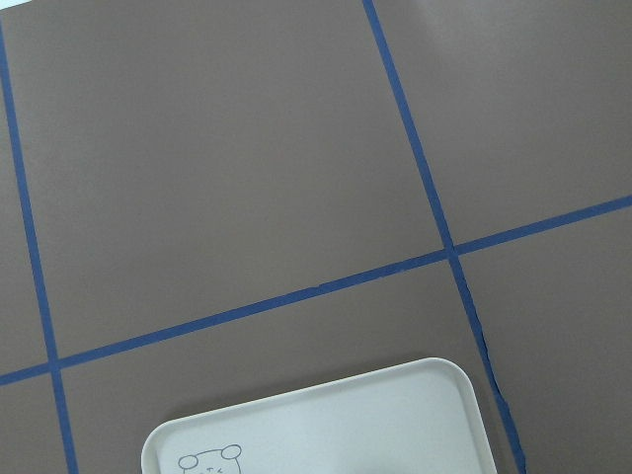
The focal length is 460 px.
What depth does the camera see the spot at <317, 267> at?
44.7 centimetres.
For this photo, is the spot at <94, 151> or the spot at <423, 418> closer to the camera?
The spot at <423, 418>.
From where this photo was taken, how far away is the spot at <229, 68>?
48.7 centimetres.
